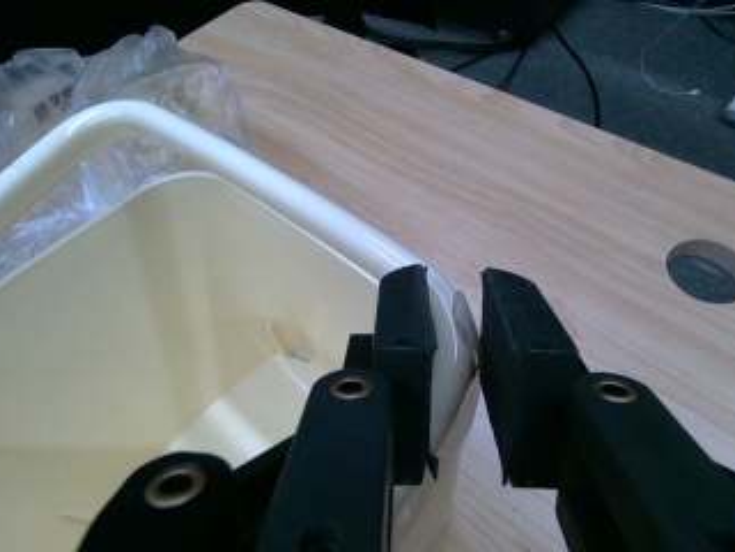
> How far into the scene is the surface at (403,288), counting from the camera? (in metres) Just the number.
0.094
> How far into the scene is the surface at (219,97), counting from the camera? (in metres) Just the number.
0.265
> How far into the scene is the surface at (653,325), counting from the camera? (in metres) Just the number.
0.283
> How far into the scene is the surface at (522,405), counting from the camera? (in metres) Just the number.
0.073
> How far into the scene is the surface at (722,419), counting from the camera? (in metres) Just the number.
0.247
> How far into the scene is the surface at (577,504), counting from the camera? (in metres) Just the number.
0.068
